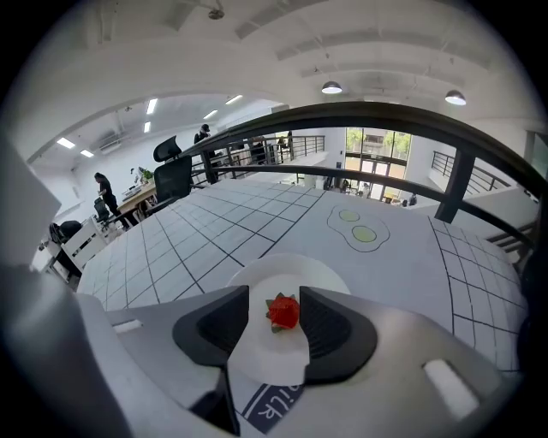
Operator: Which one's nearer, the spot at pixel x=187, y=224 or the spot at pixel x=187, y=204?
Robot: The spot at pixel x=187, y=224, by the look of it.
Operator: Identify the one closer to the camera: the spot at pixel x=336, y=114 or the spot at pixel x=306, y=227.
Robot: The spot at pixel x=306, y=227 is closer.
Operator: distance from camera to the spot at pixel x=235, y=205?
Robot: Around 0.372 m.
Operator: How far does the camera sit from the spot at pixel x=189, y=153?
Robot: That's 0.949 m.
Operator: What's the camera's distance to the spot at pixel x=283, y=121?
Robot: 0.410 m, roughly.
